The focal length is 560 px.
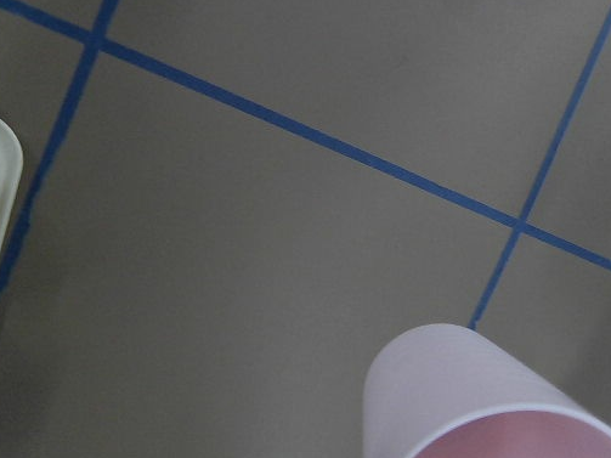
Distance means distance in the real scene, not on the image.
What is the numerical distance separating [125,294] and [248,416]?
0.153 meters

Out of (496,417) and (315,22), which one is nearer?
(496,417)

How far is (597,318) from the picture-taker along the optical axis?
1.902ft

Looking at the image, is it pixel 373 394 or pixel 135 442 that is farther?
pixel 135 442

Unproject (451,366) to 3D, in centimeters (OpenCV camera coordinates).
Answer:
(4.9, 4.6, 18.6)

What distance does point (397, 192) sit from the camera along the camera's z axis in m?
0.492

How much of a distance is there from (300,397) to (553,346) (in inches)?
10.57

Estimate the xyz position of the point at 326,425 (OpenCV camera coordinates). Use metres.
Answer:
(0.019, 0.182, 0.525)

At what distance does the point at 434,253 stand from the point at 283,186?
156 mm

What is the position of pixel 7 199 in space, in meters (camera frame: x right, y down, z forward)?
(-0.212, -0.021, 0.412)

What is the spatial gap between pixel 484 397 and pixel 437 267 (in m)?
0.364

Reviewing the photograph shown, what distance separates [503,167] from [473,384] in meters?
0.381

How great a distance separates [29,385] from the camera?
449 millimetres

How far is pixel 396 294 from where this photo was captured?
51.4cm

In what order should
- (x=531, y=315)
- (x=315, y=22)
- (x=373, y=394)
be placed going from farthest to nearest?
(x=531, y=315)
(x=315, y=22)
(x=373, y=394)

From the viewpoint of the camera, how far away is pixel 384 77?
0.466 metres

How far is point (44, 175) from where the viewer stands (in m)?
0.419

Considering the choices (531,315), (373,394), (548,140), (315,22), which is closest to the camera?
(373,394)

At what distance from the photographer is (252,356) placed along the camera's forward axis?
0.491 metres

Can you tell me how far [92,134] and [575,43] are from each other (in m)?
0.423

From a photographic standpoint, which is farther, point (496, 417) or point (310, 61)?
point (310, 61)

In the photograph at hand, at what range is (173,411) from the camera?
0.483m

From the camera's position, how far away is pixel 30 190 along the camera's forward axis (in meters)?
0.419
